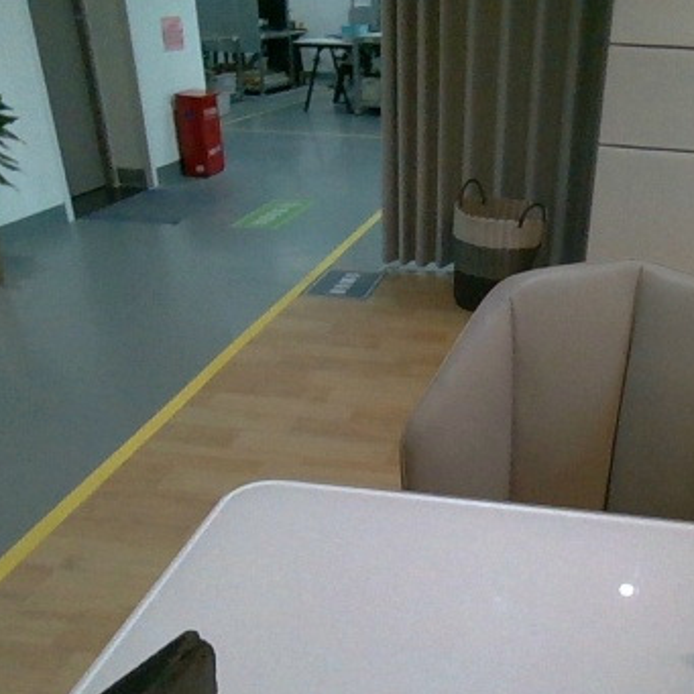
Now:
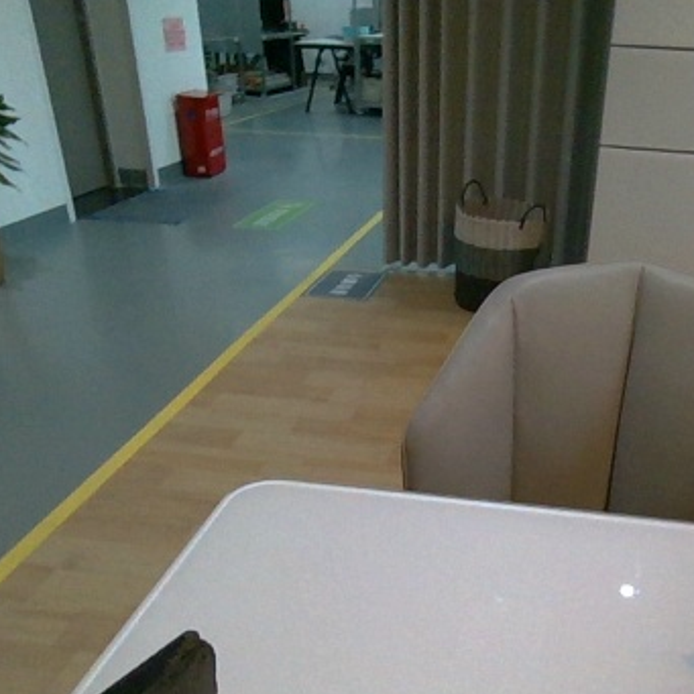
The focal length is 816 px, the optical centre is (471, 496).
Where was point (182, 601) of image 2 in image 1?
[181, 601]
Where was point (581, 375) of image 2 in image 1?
[579, 374]
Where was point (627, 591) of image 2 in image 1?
[626, 590]
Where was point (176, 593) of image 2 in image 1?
[174, 593]
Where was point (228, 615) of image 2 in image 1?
[228, 615]
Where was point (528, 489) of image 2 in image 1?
[526, 488]
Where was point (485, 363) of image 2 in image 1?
[483, 362]
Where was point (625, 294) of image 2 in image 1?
[624, 292]
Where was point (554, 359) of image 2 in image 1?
[553, 358]
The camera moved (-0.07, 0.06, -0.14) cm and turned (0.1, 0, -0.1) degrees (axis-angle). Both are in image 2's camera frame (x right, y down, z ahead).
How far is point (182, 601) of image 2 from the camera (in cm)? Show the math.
In image 1: (181, 601)
Lens distortion: small
Corrected for the turn = (181, 601) rotated by (-0.1, 0, 0.1) degrees = (181, 602)
Shift in x = 181 - 182 = -1 px, too small to triangulate
Estimated depth ≈ 67.2 cm
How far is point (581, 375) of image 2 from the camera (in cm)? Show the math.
In image 1: (579, 374)
Lens distortion: small
Corrected for the turn = (579, 374) rotated by (-0.1, 0, 0.1) degrees = (579, 376)
Shift in x = 579 - 581 = -2 px, too small to triangulate
Estimated depth ≈ 86.0 cm
